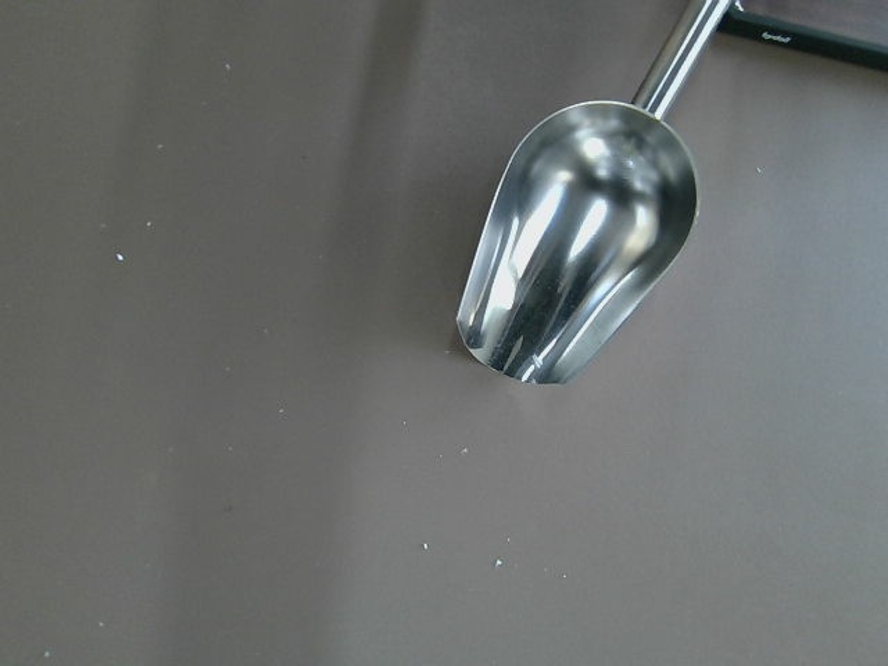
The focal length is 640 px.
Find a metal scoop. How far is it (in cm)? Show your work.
Position in the image: (593, 211)
Edge pixels: (520, 144), (692, 220)
Size in pixels = sqrt((692 - 520)**2 + (220 - 144)**2) = 188 px
Physical size ~ 9.5 cm
Distance = focal length * physical size / size in pixels = 640 * 9.5 / 188 = 32.3 cm
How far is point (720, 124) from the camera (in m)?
0.37
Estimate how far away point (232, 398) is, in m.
0.35
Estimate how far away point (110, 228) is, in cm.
34.6
